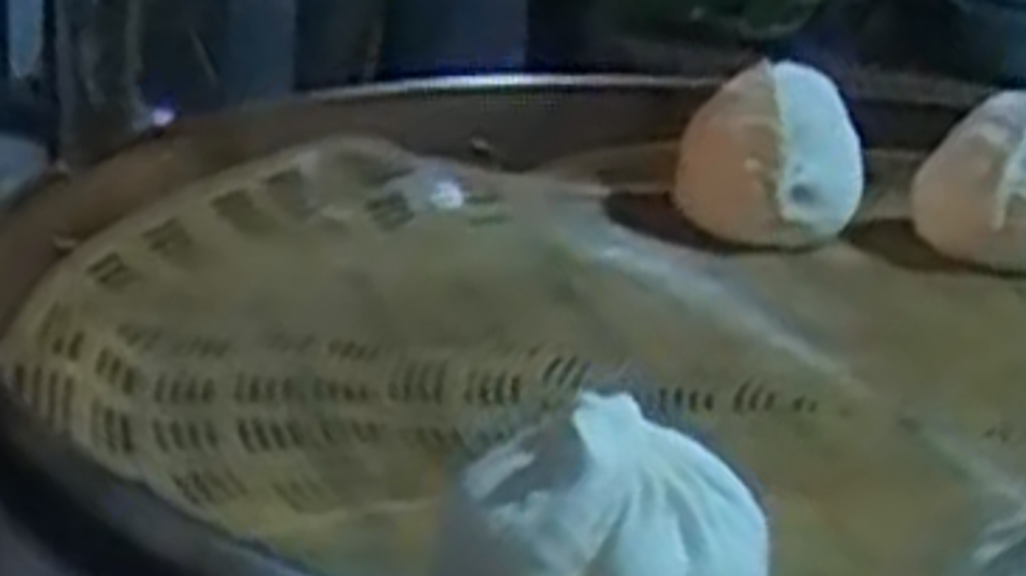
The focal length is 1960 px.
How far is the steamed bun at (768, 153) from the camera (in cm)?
68.4
